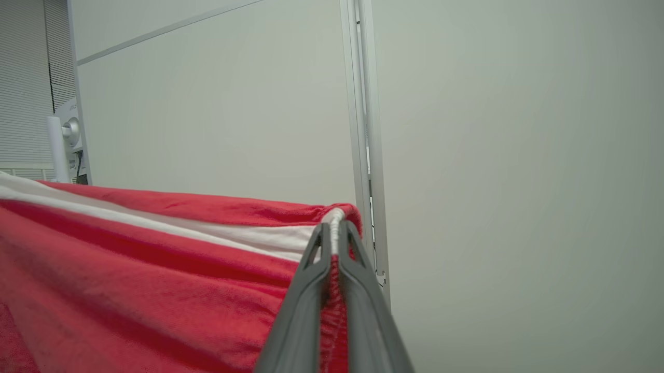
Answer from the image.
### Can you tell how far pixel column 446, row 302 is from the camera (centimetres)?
It's roughly 62.3 cm from the lens.

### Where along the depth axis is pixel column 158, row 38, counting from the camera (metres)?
Maybe 0.758 m.

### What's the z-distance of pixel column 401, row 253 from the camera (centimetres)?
About 64.5 cm.

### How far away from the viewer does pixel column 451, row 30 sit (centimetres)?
54.1 cm or so.

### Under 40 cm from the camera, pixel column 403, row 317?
nope

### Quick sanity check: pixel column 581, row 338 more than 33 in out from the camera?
nope

